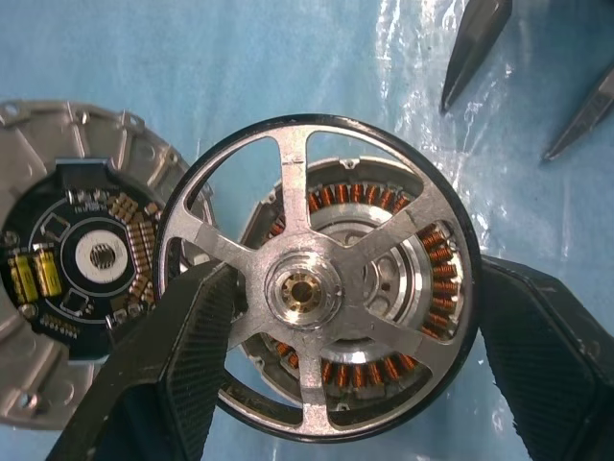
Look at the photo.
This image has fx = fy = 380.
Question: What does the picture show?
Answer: A gripper's dark ribbed fingers are around a spoked metal ring above an opened motor with copper windings, beside a housing with a circuit board, on a blue surface.

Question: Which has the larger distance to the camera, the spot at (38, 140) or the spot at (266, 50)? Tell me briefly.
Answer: Looks like the spot at (266, 50).

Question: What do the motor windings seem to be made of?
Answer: Copper wire

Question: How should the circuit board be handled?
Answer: Gently, avoiding touching the components

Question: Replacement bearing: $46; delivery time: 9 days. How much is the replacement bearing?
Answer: The replacement bearing costs $46.

